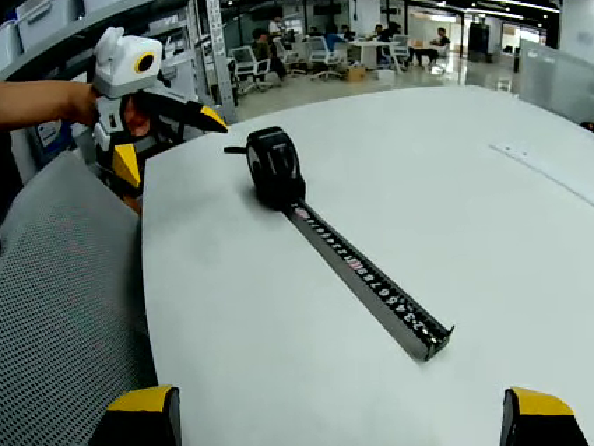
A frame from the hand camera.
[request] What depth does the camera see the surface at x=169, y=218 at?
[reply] 0.365 m.
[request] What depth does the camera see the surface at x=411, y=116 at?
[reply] 0.569 m.
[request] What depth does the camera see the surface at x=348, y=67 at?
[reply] 4.059 m.
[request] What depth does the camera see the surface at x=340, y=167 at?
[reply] 0.405 m.
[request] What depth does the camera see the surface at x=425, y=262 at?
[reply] 0.247 m.
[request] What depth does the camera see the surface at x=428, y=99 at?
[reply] 0.681 m.
